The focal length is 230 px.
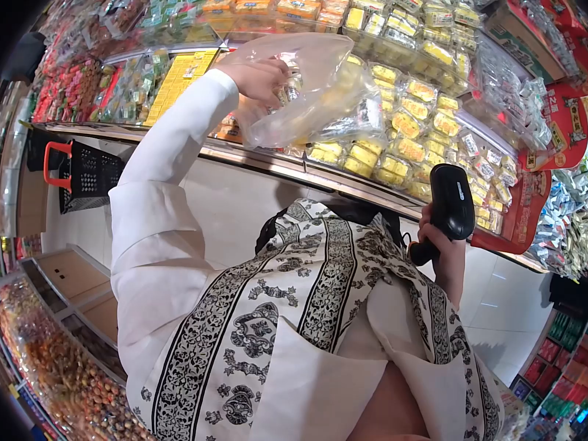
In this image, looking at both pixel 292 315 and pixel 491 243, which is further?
pixel 491 243

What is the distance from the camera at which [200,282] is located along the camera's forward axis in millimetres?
191

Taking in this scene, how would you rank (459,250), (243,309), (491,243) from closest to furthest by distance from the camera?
(243,309) → (459,250) → (491,243)

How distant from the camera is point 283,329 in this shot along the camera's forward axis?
173 mm

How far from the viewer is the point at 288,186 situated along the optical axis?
4.600 feet

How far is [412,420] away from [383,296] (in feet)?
0.44

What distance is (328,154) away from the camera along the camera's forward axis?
422 millimetres

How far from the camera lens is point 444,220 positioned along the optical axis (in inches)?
9.12

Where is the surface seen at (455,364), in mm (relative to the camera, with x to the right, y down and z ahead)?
(161, 146, 149)

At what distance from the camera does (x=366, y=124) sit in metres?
0.35

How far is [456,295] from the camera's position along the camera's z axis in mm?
261

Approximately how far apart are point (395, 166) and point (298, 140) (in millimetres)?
194

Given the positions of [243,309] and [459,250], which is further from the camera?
[459,250]

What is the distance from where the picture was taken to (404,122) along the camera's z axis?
13.85 inches

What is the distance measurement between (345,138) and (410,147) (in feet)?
0.40

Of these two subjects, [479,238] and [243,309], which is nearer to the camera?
[243,309]

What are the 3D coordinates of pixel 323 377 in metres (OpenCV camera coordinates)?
(0.020, 0.114, 0.135)

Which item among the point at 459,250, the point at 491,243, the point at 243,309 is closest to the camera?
the point at 243,309

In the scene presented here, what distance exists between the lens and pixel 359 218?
0.40 metres

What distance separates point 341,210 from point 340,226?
0.365 feet

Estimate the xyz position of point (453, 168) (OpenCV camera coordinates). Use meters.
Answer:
(0.211, -0.073, 0.241)

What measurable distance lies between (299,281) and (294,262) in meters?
0.03

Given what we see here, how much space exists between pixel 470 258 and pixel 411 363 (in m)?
1.69
